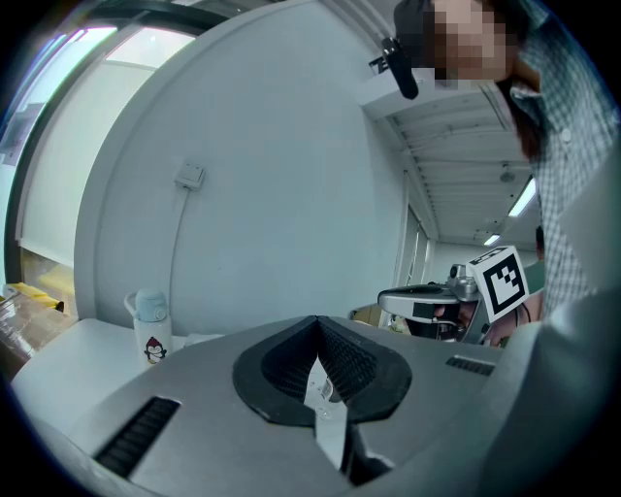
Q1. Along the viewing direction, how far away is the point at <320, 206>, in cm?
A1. 75.7 cm

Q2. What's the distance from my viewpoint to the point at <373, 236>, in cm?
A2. 115.3 cm

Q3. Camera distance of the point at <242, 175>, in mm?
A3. 492 mm

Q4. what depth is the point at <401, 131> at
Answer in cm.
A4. 125.9 cm

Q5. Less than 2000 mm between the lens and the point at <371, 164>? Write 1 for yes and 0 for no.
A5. 1

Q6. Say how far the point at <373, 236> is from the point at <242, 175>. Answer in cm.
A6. 102.8 cm

